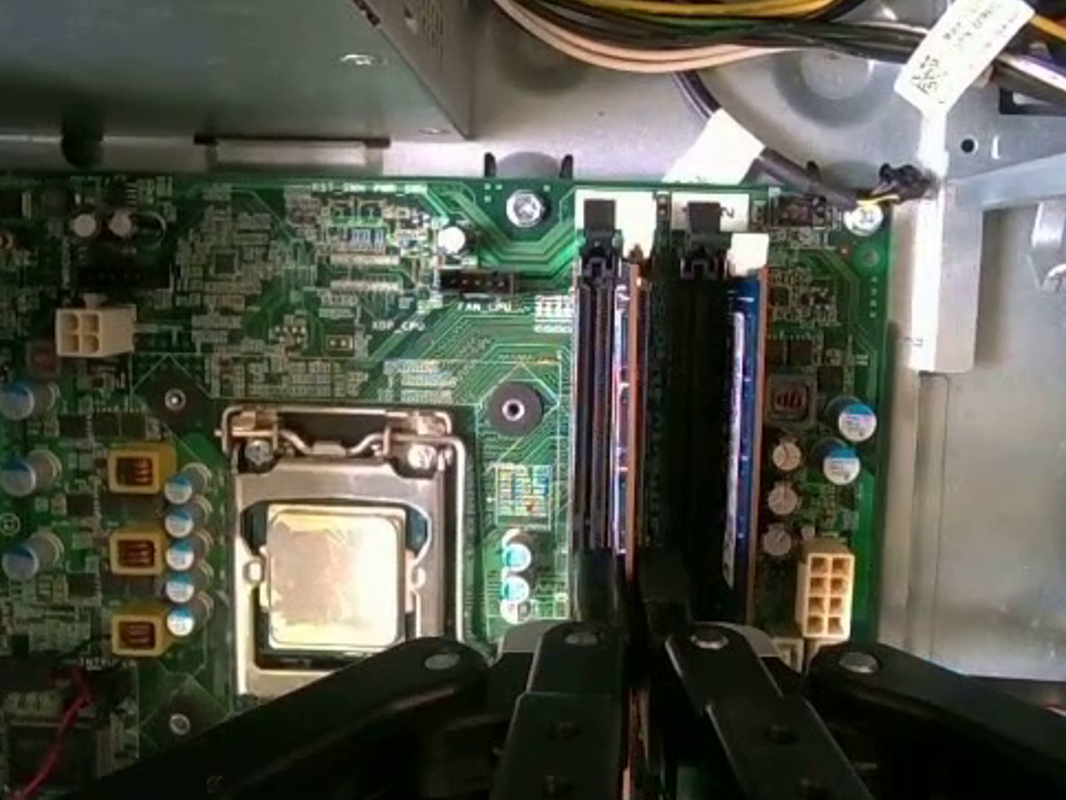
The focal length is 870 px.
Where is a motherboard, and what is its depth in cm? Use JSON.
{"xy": [203, 439], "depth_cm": 19.2}
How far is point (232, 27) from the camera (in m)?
0.104
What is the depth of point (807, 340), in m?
0.188
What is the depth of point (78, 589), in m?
0.196
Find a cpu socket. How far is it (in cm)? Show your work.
Location: (346, 549)
Endpoints: (233, 553), (458, 545)
Size in the image = √((458 − 233)² + (553 − 545)²) = 225 px
True size ≈ 4.9 cm
Distance from the camera = focal length × true size / size in the image = 870 × 4.9 / 225 = 18.9 cm
